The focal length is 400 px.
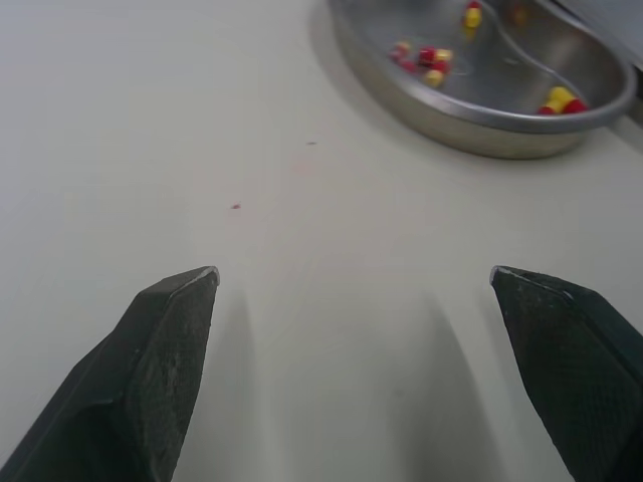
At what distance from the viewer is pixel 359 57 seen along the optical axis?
0.553ft

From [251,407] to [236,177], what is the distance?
0.080m

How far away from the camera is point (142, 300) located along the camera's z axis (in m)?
0.074

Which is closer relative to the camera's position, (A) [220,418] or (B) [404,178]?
(A) [220,418]

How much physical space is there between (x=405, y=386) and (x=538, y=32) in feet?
0.642

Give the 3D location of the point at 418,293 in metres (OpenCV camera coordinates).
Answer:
(0.030, 0.016, 0.124)

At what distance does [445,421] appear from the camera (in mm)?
103

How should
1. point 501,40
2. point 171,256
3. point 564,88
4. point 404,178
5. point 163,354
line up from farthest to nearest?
point 501,40, point 564,88, point 404,178, point 171,256, point 163,354

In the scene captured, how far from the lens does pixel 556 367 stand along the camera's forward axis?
7.5cm

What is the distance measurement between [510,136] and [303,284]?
0.099 m

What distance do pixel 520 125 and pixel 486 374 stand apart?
9.3cm

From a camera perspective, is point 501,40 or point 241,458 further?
point 501,40

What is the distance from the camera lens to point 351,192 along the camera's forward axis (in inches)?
5.73

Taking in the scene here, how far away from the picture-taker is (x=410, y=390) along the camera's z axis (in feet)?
0.352

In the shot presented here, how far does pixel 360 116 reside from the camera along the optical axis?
0.558ft

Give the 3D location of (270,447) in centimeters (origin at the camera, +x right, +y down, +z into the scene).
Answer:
(-1.3, 5.0, 9.7)

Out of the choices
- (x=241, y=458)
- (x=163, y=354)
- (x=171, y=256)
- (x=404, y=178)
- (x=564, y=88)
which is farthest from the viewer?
(x=564, y=88)

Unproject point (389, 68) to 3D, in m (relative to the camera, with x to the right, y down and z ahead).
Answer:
(0.026, -0.067, 0.153)

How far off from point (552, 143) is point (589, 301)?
0.112m

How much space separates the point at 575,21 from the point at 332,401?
0.690 ft

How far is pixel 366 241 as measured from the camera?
0.438 ft

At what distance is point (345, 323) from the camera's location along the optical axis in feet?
0.383

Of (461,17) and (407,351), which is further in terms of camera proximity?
(461,17)
